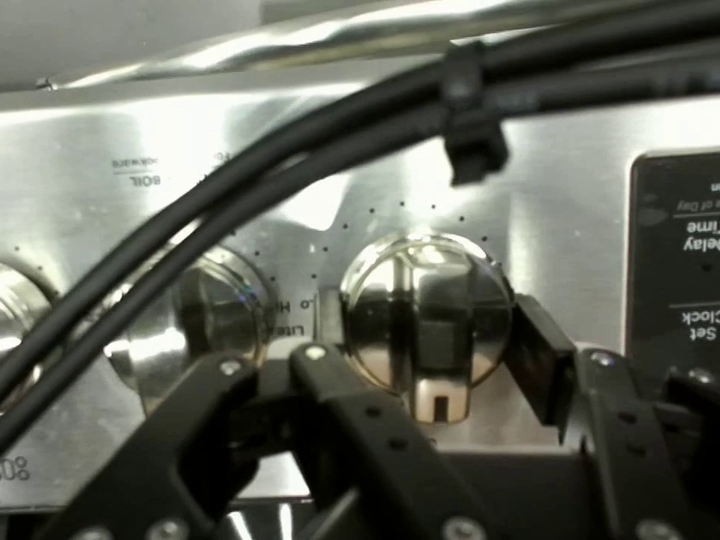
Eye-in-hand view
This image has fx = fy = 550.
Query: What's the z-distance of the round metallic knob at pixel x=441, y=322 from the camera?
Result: 14.3 cm
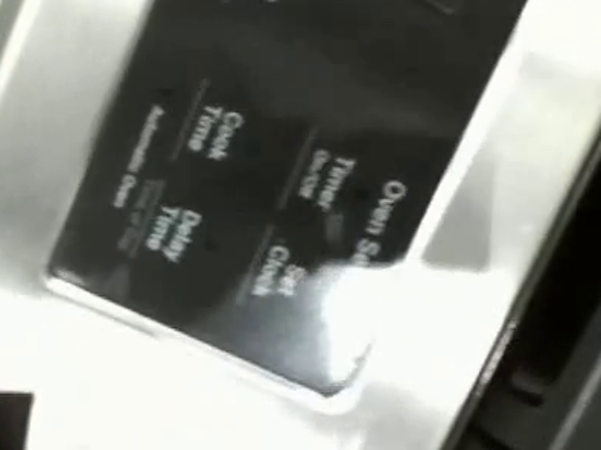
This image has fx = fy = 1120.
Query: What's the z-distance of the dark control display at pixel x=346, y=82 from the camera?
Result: 26.1 cm
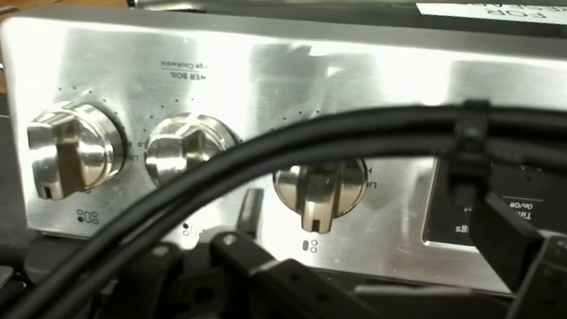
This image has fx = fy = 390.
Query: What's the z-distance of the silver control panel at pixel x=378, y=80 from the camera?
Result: 19.4 cm
